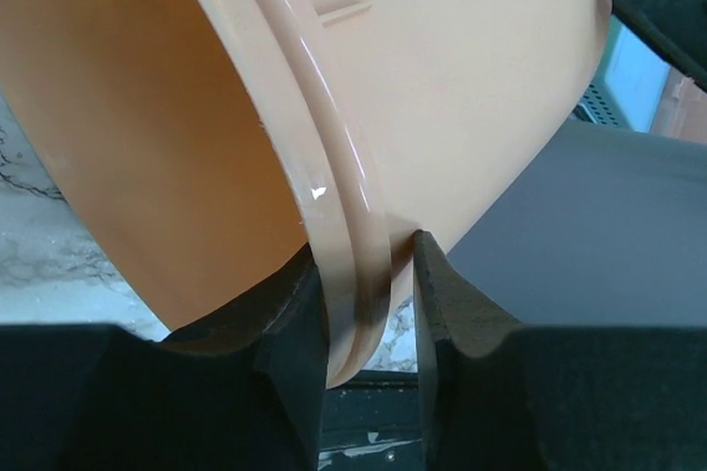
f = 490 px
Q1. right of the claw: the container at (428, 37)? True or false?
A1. True.

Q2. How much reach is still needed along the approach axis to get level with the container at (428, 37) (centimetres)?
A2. About 3.8 centimeters, forward only.

